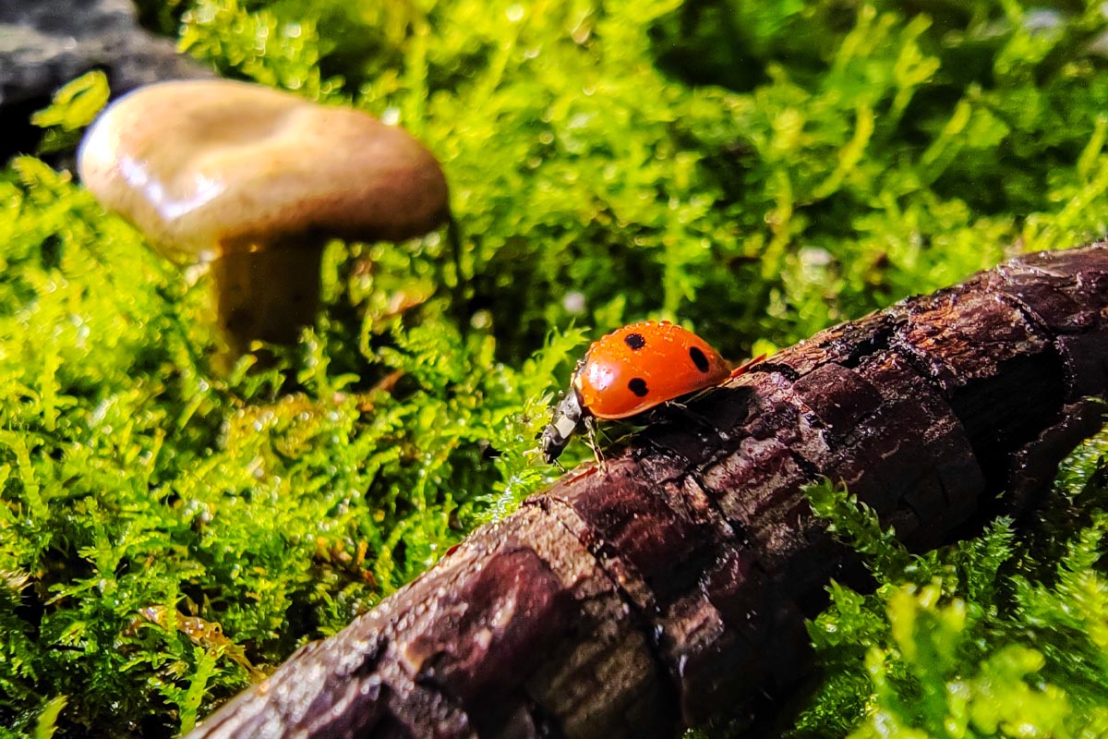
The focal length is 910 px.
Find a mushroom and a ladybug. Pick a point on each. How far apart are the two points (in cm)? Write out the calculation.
Mushroom: at (257, 189), depth ≈ 3.6 cm
Ladybug: at (632, 379), depth ≈ 3.0 cm
Difference across the image ≈ 1.6 cm
Depth difference = 3.6 - 3.0 = 0.6 cm
Total distance = √(difference across the image² + depth difference²) = √(1.6² + 0.6²) = 1.7 cm
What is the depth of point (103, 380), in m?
0.04
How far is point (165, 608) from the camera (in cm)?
3.3
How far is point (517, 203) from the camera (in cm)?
5.3
